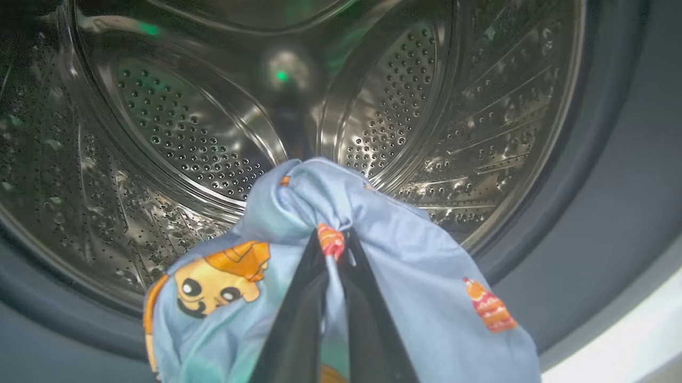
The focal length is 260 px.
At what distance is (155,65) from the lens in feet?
0.826

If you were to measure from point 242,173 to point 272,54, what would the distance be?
141mm

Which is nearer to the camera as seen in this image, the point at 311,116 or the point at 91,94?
the point at 91,94

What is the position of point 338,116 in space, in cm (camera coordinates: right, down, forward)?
(-0.3, -8.9, 33.9)

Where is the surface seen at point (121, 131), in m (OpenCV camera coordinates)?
(-0.223, -0.054, 0.257)

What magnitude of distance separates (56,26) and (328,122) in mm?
264

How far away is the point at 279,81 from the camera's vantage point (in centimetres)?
29.8

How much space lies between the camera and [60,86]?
0.212 m

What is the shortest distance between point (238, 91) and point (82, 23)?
138 millimetres

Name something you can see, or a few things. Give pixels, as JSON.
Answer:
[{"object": "clothes", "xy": [405, 255]}]

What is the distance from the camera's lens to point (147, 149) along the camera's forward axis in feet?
0.901

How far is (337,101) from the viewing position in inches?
13.00

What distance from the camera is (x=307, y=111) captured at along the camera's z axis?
32.6cm

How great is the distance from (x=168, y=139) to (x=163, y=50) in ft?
0.297

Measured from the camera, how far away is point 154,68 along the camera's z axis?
0.832 feet

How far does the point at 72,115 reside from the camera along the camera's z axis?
22.3 cm

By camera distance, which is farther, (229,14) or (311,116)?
(311,116)
